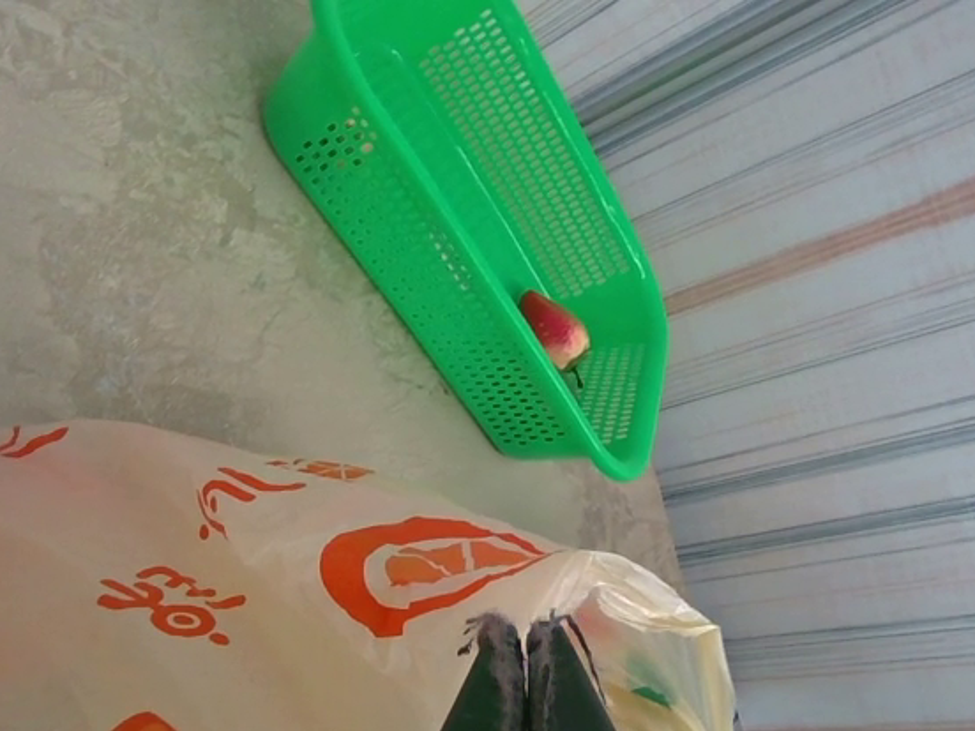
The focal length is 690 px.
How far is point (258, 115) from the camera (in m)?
0.409
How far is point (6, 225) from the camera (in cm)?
27.5
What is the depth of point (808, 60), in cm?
75.2
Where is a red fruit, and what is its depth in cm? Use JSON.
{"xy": [562, 334], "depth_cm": 56.4}
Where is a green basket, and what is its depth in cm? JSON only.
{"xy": [421, 119], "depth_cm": 54.9}
